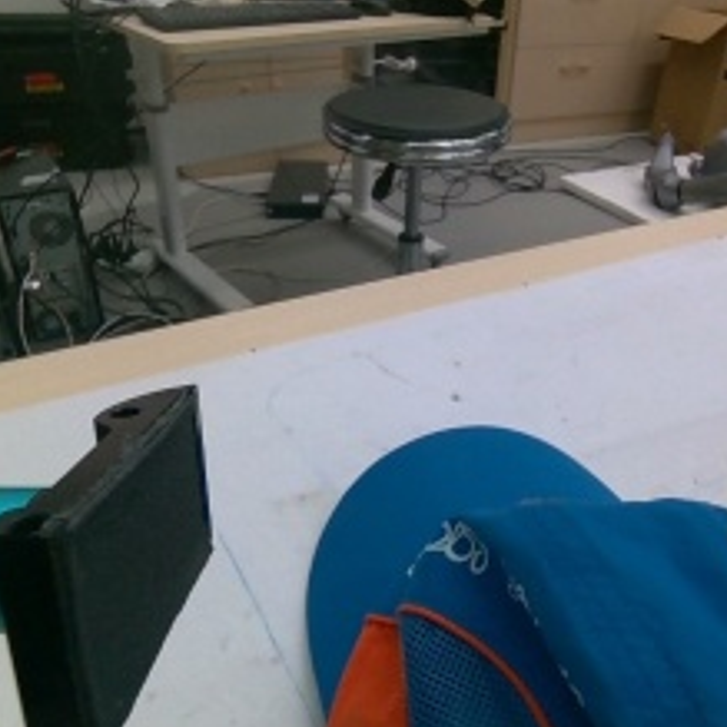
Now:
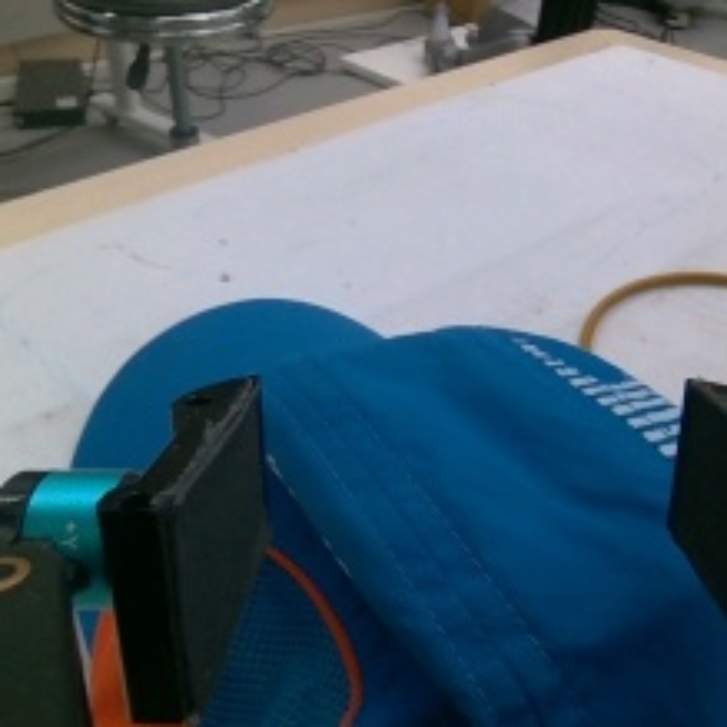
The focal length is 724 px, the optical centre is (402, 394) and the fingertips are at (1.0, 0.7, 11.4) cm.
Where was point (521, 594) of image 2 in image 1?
out of view
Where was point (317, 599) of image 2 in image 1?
[537, 714]
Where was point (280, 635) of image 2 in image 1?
out of view
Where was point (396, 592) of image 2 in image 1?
out of view
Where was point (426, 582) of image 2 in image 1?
[652, 725]
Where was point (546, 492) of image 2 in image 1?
out of view
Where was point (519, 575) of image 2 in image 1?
out of view
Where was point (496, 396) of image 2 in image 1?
[716, 574]
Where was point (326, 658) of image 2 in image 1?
out of view
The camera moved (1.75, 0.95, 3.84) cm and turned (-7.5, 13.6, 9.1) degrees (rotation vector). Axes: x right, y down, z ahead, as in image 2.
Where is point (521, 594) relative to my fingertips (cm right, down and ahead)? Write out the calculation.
Same point in image 1: out of view, so can't triangulate
Depth ≈ 11.4 cm
Right of the camera = (x - centre x) × depth / focal length = (521 - 402) × 11.4 / 724 = 1.9 cm
Down from the camera = (y - centre y) × depth / focal length = (594 - 394) × 11.4 / 724 = 3.1 cm
From the fingertips = (right, down, depth) - fingertips = (1.9, 3.1, 11.4) - (1.0, 0.7, 11.4) = (0.9, 2.4, 0.0) cm
Between the fingers? no
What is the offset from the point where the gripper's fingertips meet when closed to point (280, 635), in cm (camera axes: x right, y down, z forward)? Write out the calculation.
Same point in image 1: out of view, so can't triangulate
Depth ≈ 14.5 cm
Right of the camera = (x - centre x) × depth / focal length = (280 - 402) × 14.5 / 724 = -2.4 cm
Down from the camera = (y - centre y) × depth / focal length = (635 - 394) × 14.5 / 724 = 4.8 cm
From the fingertips = (right, down, depth) - fingertips = (-2.4, 4.8, 14.5) - (1.0, 0.7, 11.4) = (-3.4, 4.1, 3.1) cm
Between the fingers? no
